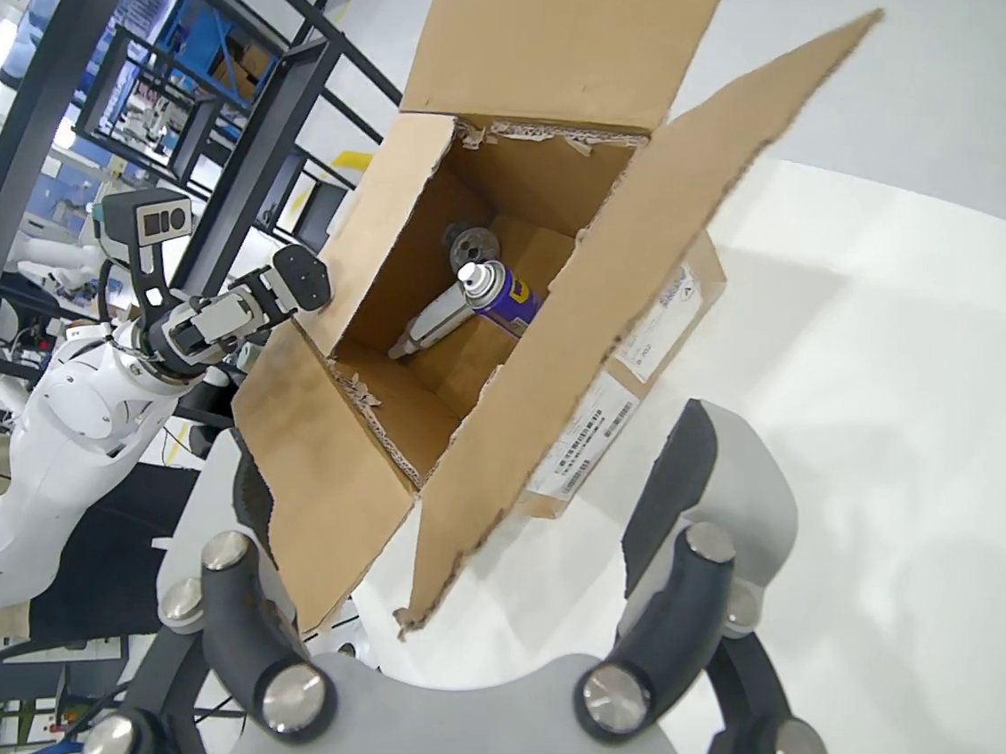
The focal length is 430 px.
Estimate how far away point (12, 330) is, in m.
1.092
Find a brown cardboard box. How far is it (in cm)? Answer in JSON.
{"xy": [556, 48], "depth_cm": 25.9}
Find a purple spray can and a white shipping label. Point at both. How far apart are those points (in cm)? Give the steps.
Purple spray can: pixel (493, 293), depth ≈ 34.8 cm
White shipping label: pixel (608, 404), depth ≈ 32.0 cm
Offset across the image ≈ 12.2 cm
Depth offset = 34.8 − 32.0 = 2.8 cm
Straight-line distance = √(offset across the image² + depth offset²) = √(12.2² + 2.8²) = 12.5 cm
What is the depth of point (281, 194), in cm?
158.0
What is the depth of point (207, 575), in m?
0.074
